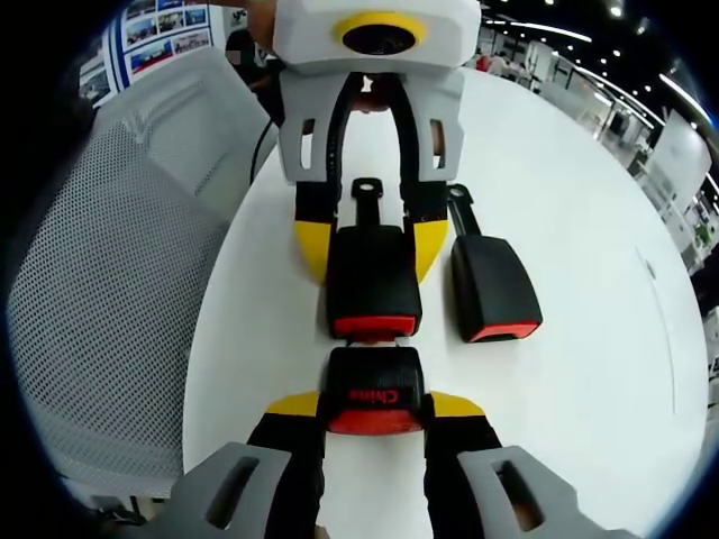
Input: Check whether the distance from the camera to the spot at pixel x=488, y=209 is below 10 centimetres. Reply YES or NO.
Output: NO.
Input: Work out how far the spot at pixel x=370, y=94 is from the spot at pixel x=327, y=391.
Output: Just about 17 centimetres.
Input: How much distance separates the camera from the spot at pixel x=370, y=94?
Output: I'd estimate 11 centimetres.
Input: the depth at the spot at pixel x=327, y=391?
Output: Roughly 11 centimetres from the viewpoint.
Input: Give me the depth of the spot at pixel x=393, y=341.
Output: Roughly 13 centimetres from the viewpoint.
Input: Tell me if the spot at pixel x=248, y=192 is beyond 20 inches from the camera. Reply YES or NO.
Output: NO.
